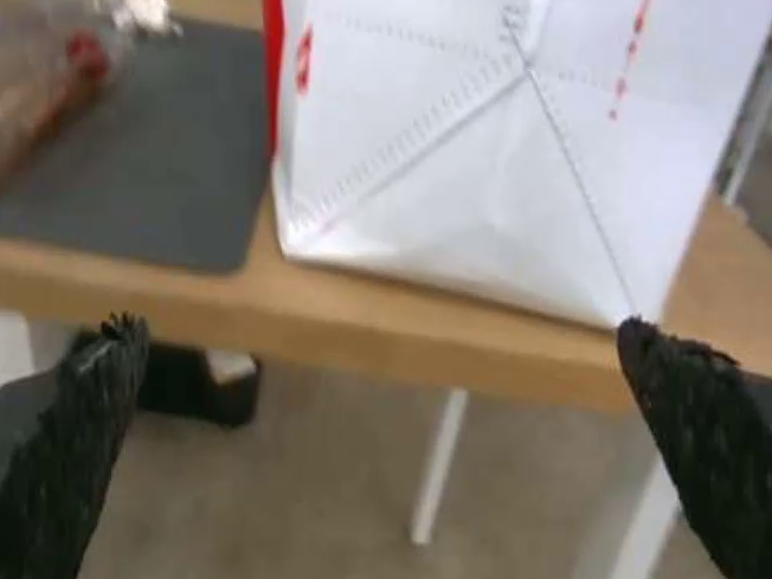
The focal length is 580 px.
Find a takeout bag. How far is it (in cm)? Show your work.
Pixel: (510, 88)
Endpoints: (274, 119), (733, 119)
Size in pixels = 733 - 274 = 459 px
Physical size ~ 21.6 cm
Distance = focal length * physical size / size in pixels = 580 * 21.6 / 459 = 27.3 cm
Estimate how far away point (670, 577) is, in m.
1.309
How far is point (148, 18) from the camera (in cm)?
54.0
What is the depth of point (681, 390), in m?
0.106
